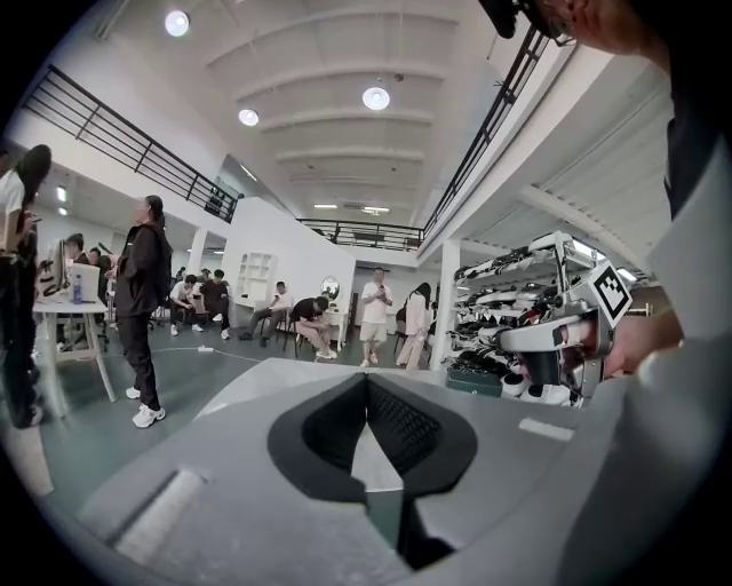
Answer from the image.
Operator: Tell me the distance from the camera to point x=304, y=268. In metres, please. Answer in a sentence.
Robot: The camera's distance to point x=304, y=268 comes out to 4.08m.
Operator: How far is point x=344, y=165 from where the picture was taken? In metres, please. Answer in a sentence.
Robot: From the lens, point x=344, y=165 is about 5.98m away.
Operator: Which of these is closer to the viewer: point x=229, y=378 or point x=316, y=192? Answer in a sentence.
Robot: Between point x=229, y=378 and point x=316, y=192, the lens is nearest to point x=229, y=378.
